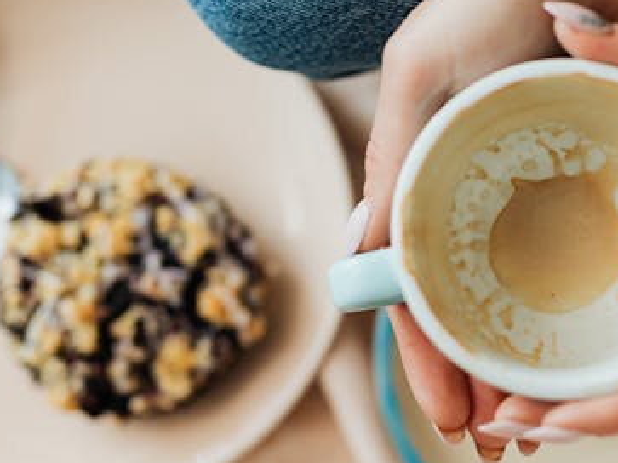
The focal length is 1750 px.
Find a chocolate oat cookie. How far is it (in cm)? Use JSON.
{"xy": [128, 288], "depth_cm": 60.9}
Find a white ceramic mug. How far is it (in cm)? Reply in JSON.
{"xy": [526, 154], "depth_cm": 47.7}
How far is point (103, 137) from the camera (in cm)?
65.2
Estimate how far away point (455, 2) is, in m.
0.472
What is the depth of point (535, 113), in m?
0.466
